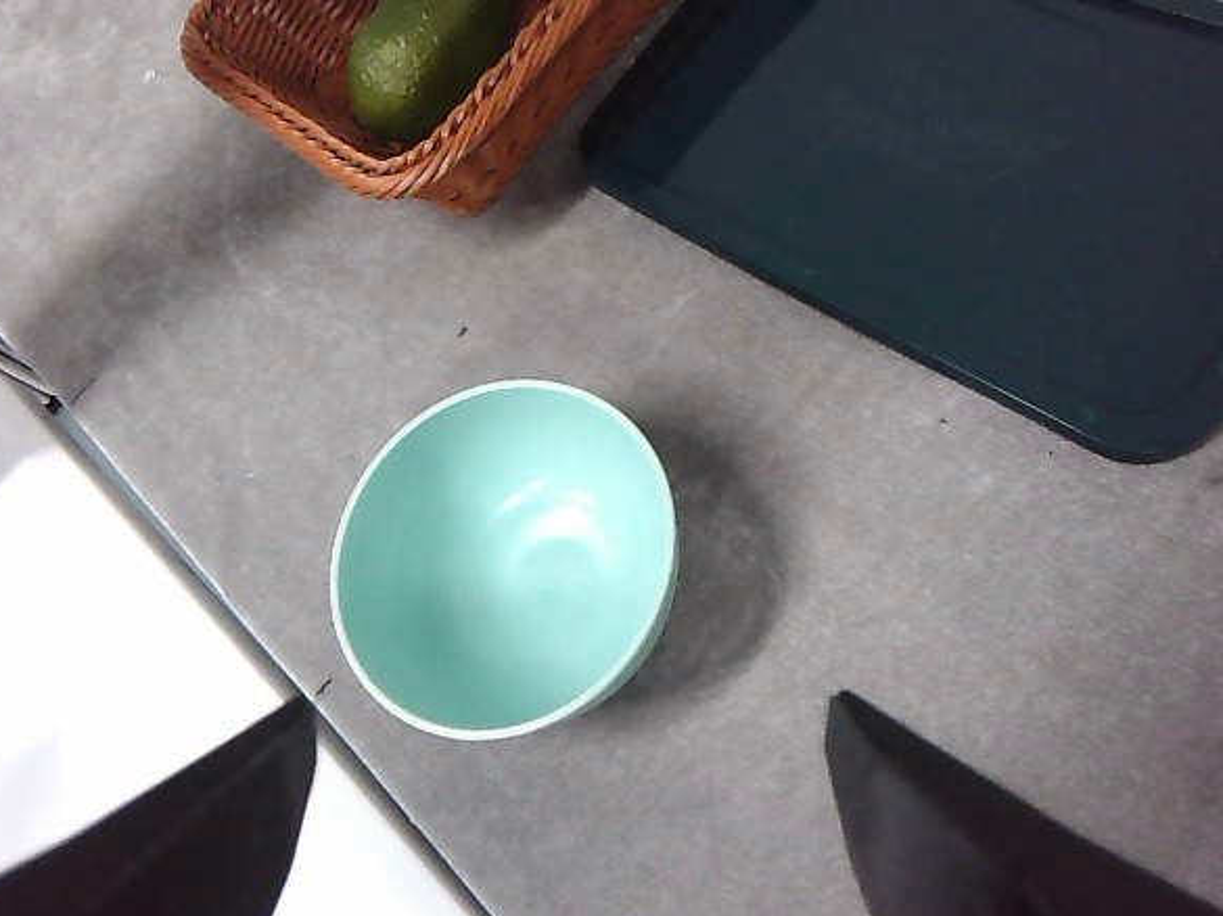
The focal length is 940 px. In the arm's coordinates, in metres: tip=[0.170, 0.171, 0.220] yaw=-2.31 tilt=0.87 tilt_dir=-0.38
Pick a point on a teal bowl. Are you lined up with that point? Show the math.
Teal bowl: at (504, 553)
Where the gripper would land if lowered vertically: (814, 845)
Gap right in the image ≈ -0.104 m
Gap up in the image ≈ 0.107 m
Image right, in the arm's axes = (cos(yaw), sin(yaw)) = (cos(-2.31), sin(-2.31)) = (-0.674, -0.739)
Image up, in the arm's axes = (-sin(yaw), cos(yaw)) = (0.739, -0.674)
Move = gap right · image right + gap up · image up = -0.104 · (-0.674, -0.739) + 0.107 · (0.739, -0.674) = (0.149, 0.005) m
Goal = tip + move = (0.170, 0.171) + (0.149, 0.005) = (0.319, 0.176) m
Length of the move = √(0.149² + 0.005²) = 0.149 m
Lined up (within 0.02 m)? 0.149 ≥ 0.02, so no
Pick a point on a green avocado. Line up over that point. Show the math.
Green avocado: at (421, 53)
Where the gripper would land if lowered vertically: (814, 845)
Gap right in the image ≈ -0.129 m
Gap up in the image ≈ 0.327 m
Image right, in the arm's axes = (cos(yaw), sin(yaw)) = (cos(-2.31), sin(-2.31)) = (-0.674, -0.739)
Image up, in the arm's axes = (-sin(yaw), cos(yaw)) = (0.739, -0.674)
Move = gap right · image right + gap up · image up = -0.129 · (-0.674, -0.739) + 0.327 · (0.739, -0.674) = (0.329, -0.125) m
Goal = tip + move = (0.170, 0.171) + (0.329, -0.125) = (0.499, 0.046) m
Length of the move = √(0.329² + (-0.125)²) = 0.352 m
Lined up before moving (within 0.02 m)? 0.352 ≥ 0.02, so no
